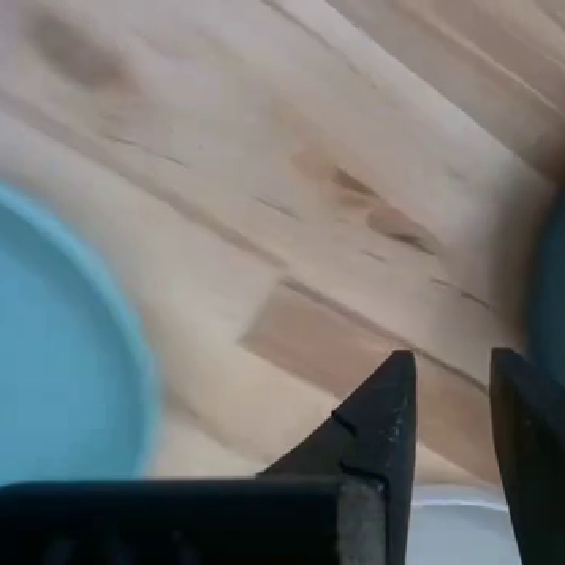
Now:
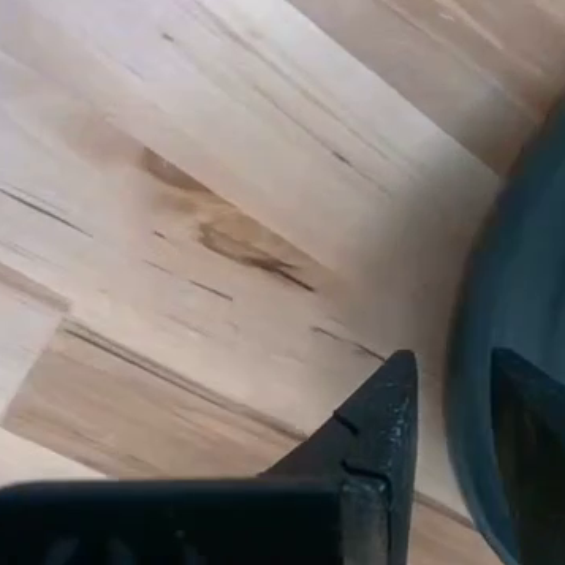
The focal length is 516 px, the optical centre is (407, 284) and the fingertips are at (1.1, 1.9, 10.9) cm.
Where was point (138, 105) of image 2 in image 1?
[335, 143]
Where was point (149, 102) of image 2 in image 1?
[342, 141]
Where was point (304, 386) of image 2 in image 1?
[428, 319]
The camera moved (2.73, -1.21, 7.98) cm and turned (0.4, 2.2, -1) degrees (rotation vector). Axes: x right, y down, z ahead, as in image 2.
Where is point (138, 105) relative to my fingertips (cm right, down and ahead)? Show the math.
Match in image 1: (335, 143)
Lens distortion: small
Corrected for the turn = (335, 143) rotated by (-0.4, -2.2, 1) degrees = (317, 145)
Disparity in x = 317 - 138 = 179 px
Pixels from centre = 317 - 407 = -90 px
Depth = (focal length * move right - pixels from centre * move ahead) / disparity = (516 * 2.73 - (-90) * 7.98) / 179 = (1408.68 - (-718.2)) / 179 = 2126.88 / 179 = 11.9 cm
Right of the camera = (x - centre x) * depth / focal length = (138 - 407) * 11.9 / 516 = -6.2 cm
Down from the camera = (y - centre y) * depth / focal length = (105 - 284) * 11.9 / 516 = -4.1 cm
From the fingertips = (right, down, depth) - fingertips = (-6.2, -4.1, 11.9) - (1.1, 1.9, 10.9) = (-7.3, -6.0, 1.0) cm
Is that point where the fingertips would close? no
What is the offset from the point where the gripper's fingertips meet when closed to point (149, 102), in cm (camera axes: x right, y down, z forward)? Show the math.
Match in image 1: (342, 141)
Lens distortion: small
Corrected for the turn = (342, 141) rotated by (-0.4, -2.2, 1) degrees = (324, 143)
Disparity in x = 324 - 149 = 175 px
Pixels from centre = 324 - 407 = -83 px
Depth = (focal length * move right - pixels from centre * move ahead) / disparity = (516 * 2.73 - (-83) * 7.98) / 175 = (1408.68 - (-662.34)) / 175 = 2071.02 / 175 = 11.8 cm
Right of the camera = (x - centre x) * depth / focal length = (149 - 407) * 11.8 / 516 = -5.9 cm
Down from the camera = (y - centre y) * depth / focal length = (102 - 284) * 11.8 / 516 = -4.2 cm
From the fingertips = (right, down, depth) - fingertips = (-5.9, -4.2, 11.8) - (1.1, 1.9, 10.9) = (-7.0, -6.1, 0.9) cm
Is that point where the fingertips would close? no
